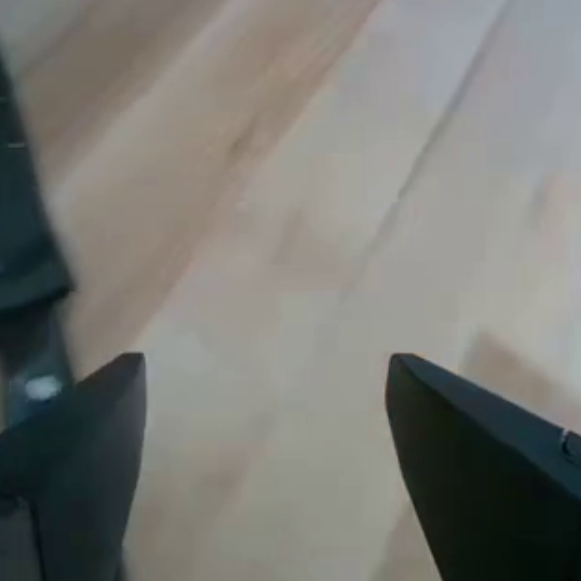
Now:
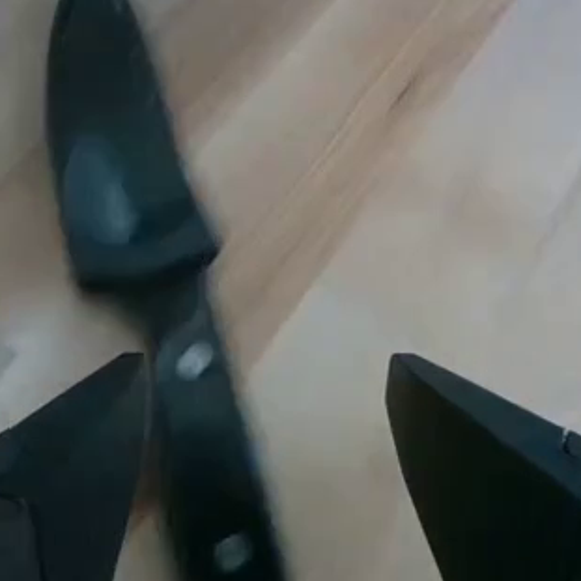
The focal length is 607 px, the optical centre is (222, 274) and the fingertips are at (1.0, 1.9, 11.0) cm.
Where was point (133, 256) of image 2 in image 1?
out of view
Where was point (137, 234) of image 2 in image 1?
out of view
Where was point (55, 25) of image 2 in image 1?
out of view
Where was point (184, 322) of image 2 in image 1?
[39, 354]
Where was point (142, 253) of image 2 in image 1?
[3, 288]
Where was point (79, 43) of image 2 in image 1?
out of view
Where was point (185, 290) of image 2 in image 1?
[40, 323]
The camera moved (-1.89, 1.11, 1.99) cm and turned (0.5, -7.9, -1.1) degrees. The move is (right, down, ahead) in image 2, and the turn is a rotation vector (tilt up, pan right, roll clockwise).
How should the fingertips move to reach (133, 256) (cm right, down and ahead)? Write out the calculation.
In image 1: out of view, so can't triangulate
Estimated depth ≈ 12.5 cm
Right of the camera = (x − centre x) × depth ÷ focal length = (133 − 222) × 12.5 ÷ 607 = -1.8 cm
Down from the camera = (y − centre y) × depth ÷ focal length = (256 − 274) × 12.5 ÷ 607 = -0.4 cm
Offset = (right, down, depth) − fingertips = (-1.8, -0.4, 12.5) − (1.0, 1.9, 11.0) = (-2.8, -2.3, 1.5) cm
Between the fingers? no
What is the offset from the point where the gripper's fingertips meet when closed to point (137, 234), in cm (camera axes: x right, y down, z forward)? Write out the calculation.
In image 1: out of view, so can't triangulate
Estimated depth ≈ 12.6 cm
Right of the camera = (x − centre x) × depth ÷ focal length = (137 − 222) × 12.6 ÷ 607 = -1.8 cm
Down from the camera = (y − centre y) × depth ÷ focal length = (234 − 274) × 12.6 ÷ 607 = -0.8 cm
Offset = (right, down, depth) − fingertips = (-1.8, -0.8, 12.6) − (1.0, 1.9, 11.0) = (-2.8, -2.7, 1.6) cm
Between the fingers? no
